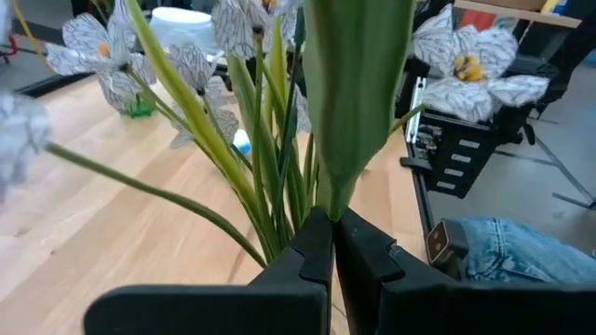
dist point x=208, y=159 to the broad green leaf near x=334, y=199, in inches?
17.0 in

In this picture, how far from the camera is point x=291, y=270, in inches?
2.4 in

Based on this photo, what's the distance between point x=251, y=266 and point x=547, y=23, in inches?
113.4 in

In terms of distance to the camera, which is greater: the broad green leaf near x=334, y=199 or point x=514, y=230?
point x=514, y=230

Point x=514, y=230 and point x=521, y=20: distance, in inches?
95.9 in

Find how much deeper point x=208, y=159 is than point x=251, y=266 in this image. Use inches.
6.0 in

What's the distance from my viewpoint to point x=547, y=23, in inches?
86.3 in

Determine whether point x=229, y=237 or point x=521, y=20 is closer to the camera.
point x=229, y=237

